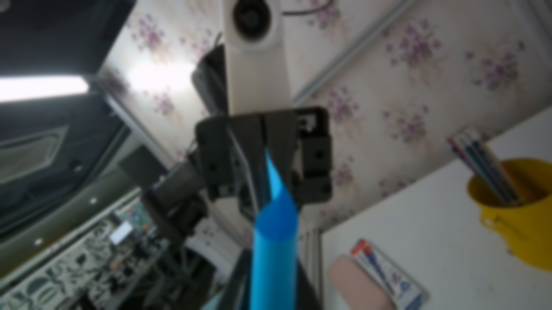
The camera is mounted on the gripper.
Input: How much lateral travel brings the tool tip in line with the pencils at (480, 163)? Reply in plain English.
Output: The side offset from the fingertips to the pencils at (480, 163) works out to 0.326 m right.
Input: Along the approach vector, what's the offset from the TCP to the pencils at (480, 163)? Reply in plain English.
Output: The along-axis distance from the fingertips to the pencils at (480, 163) works out to 0.201 m.
